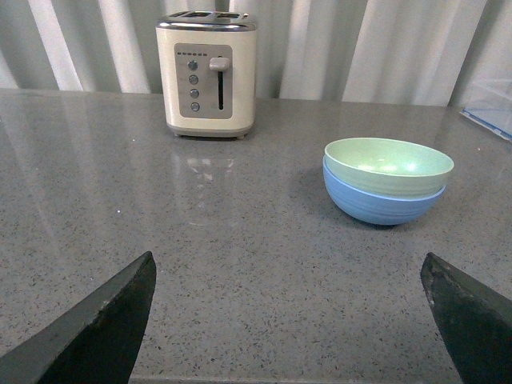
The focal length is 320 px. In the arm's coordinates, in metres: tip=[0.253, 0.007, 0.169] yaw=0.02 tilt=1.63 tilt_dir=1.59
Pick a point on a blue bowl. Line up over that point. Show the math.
Blue bowl: at (383, 203)
Spot straight below the gripper: below the picture
Gap right in the picture ~ 0.119 m
Gap up in the picture ~ 0.194 m
Picture right, in the arm's axes = (cos(yaw), sin(yaw)) = (cos(0.02), sin(0.02)) = (1.000, 0.020)
Picture up, in the arm's axes = (-sin(yaw), cos(yaw)) = (-0.020, 1.000)
Move = gap right * picture right + gap up * picture up = 0.119 * (1.000, 0.020) + 0.194 * (-0.020, 1.000) = (0.115, 0.196) m
Goal = tip + move = (0.253, 0.007) + (0.115, 0.196) = (0.368, 0.203) m
Length of the move = sqrt(0.115**2 + 0.196**2) = 0.227 m
Lined up before moving (within 0.02 m)? 0.227 >= 0.02, so no
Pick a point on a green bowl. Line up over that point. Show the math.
Green bowl: at (388, 162)
Spot straight below the gripper: below the picture
Gap right in the picture ~ 0.164 m
Gap up in the picture ~ 0.303 m
Picture right, in the arm's axes = (cos(yaw), sin(yaw)) = (cos(0.02), sin(0.02)) = (1.000, 0.020)
Picture up, in the arm's axes = (-sin(yaw), cos(yaw)) = (-0.020, 1.000)
Move = gap right * picture right + gap up * picture up = 0.164 * (1.000, 0.020) + 0.303 * (-0.020, 1.000) = (0.158, 0.306) m
Goal = tip + move = (0.253, 0.007) + (0.158, 0.306) = (0.411, 0.313) m
Length of the move = sqrt(0.158**2 + 0.306**2) = 0.344 m
Lined up before moving (within 0.02 m)? 0.344 >= 0.02, so no
